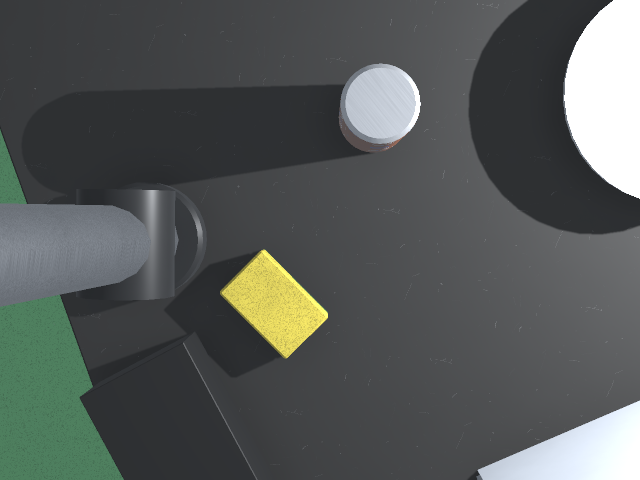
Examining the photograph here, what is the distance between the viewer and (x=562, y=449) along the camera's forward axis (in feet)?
2.73

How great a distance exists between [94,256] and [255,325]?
25.3 cm

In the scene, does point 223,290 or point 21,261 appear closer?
point 21,261

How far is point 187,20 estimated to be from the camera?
2.828 feet

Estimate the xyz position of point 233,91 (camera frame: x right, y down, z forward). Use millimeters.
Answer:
(-83, -142, 864)

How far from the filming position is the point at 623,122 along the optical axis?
0.86m

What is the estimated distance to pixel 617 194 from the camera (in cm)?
86.4

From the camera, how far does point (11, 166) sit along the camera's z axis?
1560mm

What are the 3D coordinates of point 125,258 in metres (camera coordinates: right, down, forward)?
(-0.146, 0.014, 0.677)

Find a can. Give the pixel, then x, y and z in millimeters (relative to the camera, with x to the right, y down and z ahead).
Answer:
(378,107), at (48, -109, 742)

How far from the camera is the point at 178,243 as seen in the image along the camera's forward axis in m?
0.83

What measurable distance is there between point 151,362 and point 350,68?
33.1 centimetres

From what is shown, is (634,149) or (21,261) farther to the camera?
(634,149)

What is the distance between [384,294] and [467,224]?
104 millimetres

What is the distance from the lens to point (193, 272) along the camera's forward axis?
84.6 centimetres

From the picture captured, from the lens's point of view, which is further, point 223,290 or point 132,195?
point 223,290

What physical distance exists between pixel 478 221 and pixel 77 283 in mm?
409

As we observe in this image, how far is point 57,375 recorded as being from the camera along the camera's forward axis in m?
1.57
